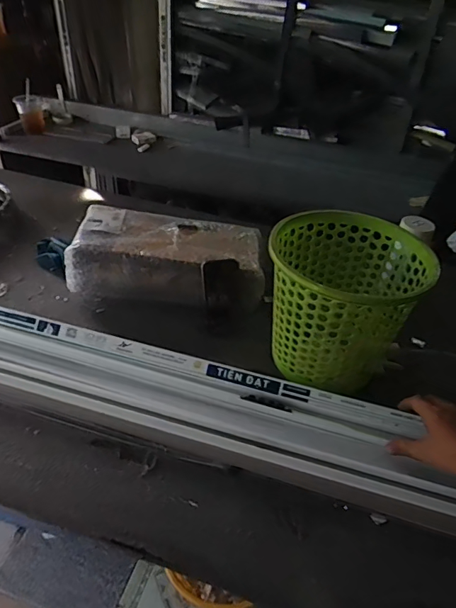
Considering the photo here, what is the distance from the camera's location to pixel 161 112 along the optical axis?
2.265 meters

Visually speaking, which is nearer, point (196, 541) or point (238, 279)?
point (196, 541)

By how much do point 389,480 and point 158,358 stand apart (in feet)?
1.319

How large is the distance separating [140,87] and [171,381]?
1.952 m

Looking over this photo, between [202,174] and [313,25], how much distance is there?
79.5 cm

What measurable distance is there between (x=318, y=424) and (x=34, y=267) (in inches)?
28.83

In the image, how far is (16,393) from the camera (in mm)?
719

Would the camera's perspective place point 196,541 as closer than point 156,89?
Yes

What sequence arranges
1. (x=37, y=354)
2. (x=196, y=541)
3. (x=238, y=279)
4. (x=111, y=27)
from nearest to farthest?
(x=196, y=541) < (x=37, y=354) < (x=238, y=279) < (x=111, y=27)

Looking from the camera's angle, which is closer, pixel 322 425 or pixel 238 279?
pixel 322 425

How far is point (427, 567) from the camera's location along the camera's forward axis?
566 millimetres

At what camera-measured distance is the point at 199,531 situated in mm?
580

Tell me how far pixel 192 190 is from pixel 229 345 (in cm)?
147.4

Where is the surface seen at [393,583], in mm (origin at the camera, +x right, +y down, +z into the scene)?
(212, 358, 562)

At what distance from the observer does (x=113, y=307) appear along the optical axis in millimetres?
930

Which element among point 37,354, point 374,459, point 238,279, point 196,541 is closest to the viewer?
point 196,541

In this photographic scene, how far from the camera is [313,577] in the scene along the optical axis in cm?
56.4

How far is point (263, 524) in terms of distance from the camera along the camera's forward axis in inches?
23.11

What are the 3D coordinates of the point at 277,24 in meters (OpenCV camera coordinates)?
(0.218, -1.219, 1.911)

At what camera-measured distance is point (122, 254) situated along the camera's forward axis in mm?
842

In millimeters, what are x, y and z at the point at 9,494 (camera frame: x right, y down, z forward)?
(-300, 261, 601)

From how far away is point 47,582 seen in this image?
1.529 meters

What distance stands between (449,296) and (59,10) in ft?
7.359
